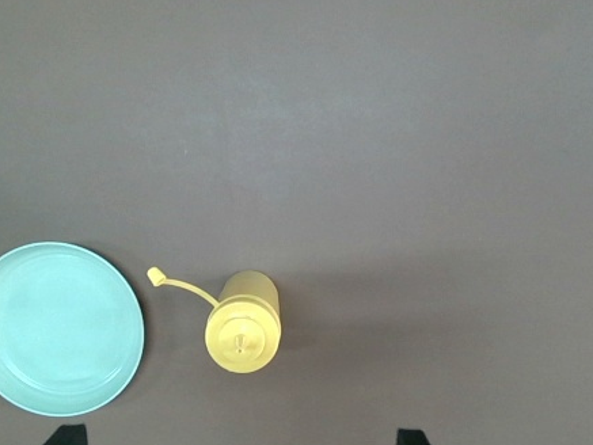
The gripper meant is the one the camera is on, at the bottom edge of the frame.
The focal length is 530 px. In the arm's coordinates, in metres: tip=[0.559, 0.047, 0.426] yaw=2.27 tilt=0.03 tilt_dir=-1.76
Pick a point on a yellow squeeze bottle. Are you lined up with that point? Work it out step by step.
Yellow squeeze bottle: at (243, 326)
Spot straight below the gripper: (275, 268)
Gap right in the picture ≈ -0.023 m
Gap up in the picture ≈ -0.024 m
Picture right, in the arm's axes = (cos(yaw), sin(yaw)) = (cos(2.27), sin(2.27)) = (-0.644, 0.765)
Picture up, in the arm's axes = (-sin(yaw), cos(yaw)) = (-0.765, -0.644)
Move = gap right × picture right + gap up × picture up = -0.023 × (-0.644, 0.765) + (-0.024) × (-0.765, -0.644) = (0.033, -0.002) m
Target = tip + move = (0.559, 0.047) + (0.033, -0.002) = (0.592, 0.045) m
Length of the move = √(0.033² + (-0.002)²) = 0.033 m
Lined up (within 0.02 m)? 0.033 ≥ 0.02, so no
